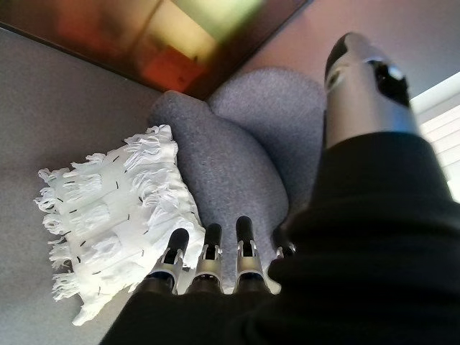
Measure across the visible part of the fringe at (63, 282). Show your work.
Actual size ≈ 6.0 cm
Opposite edges: (62, 273), (67, 298)
Size in the image = √((67 - 62)² + (298 - 273)²) = 25 px
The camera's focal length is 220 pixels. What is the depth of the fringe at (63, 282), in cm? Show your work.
Depth = focal length · actual size / size in the image = 220 · 6.0 / 25 = 52.8 cm
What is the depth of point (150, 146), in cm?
55.4
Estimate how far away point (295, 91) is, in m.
0.885
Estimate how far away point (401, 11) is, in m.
0.893
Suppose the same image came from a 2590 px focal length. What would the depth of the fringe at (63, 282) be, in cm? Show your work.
Depth = focal length · actual size / size in the image = 2590 · 6.0 / 25 = 621.6 cm
